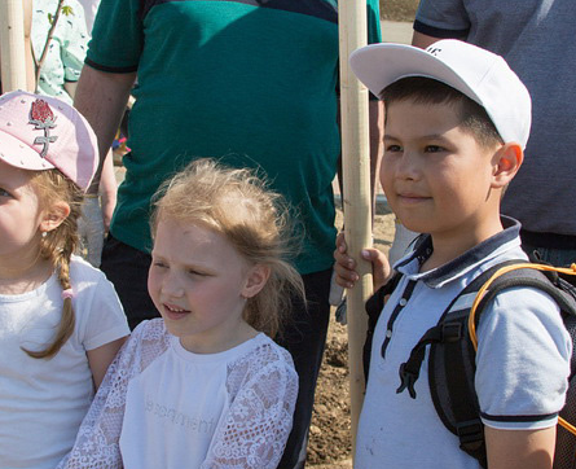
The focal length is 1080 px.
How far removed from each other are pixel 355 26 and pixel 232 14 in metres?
0.48

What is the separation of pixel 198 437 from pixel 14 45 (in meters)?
1.00

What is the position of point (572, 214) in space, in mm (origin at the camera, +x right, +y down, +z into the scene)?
(728, -52, 2783)

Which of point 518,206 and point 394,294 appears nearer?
point 394,294

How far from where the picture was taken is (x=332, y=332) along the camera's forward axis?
5465mm

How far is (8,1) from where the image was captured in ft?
7.86

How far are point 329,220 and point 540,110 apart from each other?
63 centimetres

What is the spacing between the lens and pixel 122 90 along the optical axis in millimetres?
3018

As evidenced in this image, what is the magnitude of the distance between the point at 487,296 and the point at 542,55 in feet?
3.64

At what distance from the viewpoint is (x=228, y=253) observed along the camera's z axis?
2.13m

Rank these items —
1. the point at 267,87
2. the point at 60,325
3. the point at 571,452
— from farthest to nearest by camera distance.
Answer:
the point at 267,87 → the point at 60,325 → the point at 571,452

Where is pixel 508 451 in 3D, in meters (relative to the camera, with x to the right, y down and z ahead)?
(0.37, 0.36, 1.81)

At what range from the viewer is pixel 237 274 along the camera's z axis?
7.03 ft

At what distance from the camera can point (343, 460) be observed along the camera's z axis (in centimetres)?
421

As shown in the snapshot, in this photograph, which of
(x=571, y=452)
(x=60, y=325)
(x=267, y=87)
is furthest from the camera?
(x=267, y=87)

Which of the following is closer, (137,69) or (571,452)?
(571,452)

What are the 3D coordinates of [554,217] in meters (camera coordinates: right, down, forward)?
(0.68, -0.05, 2.79)

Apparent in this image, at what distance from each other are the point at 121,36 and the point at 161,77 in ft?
0.63

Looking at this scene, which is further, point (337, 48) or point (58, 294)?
point (337, 48)

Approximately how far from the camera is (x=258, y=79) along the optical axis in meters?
2.74

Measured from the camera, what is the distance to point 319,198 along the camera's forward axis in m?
2.91

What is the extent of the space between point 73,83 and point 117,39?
175 cm

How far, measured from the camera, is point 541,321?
185 centimetres
